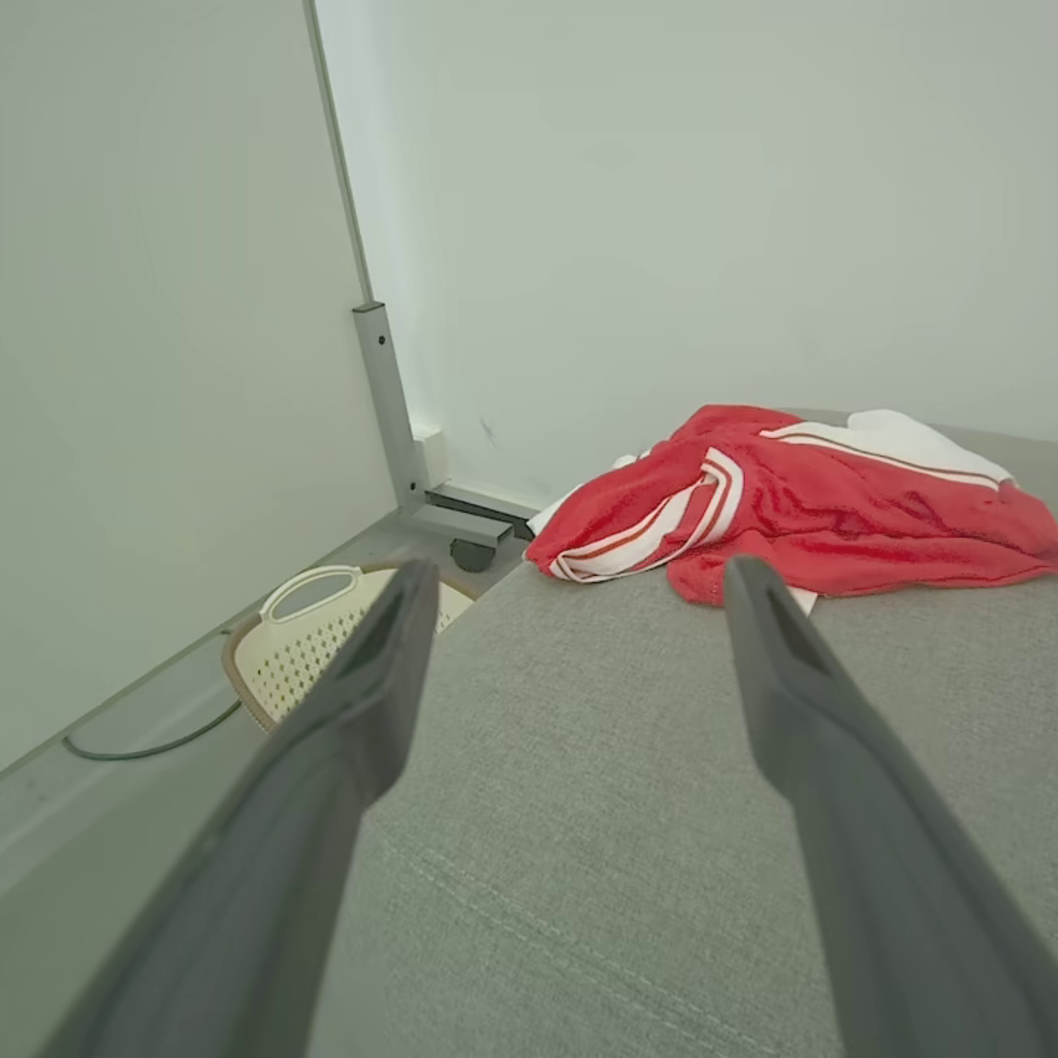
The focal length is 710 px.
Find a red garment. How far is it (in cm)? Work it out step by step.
Location: (875, 509)
Endpoints: (550, 516), (1015, 484)
Span in the image = sqrt((1015 - 550)**2 + (516 - 484)**2) = 466 px
Real span ~ 26.8 cm
Depth = focal length * real span / span in the image = 710 * 26.8 / 466 = 40.8 cm
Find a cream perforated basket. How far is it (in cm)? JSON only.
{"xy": [281, 648], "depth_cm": 75.8}
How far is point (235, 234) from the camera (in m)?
0.76
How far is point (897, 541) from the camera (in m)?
0.38
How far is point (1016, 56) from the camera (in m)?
0.55
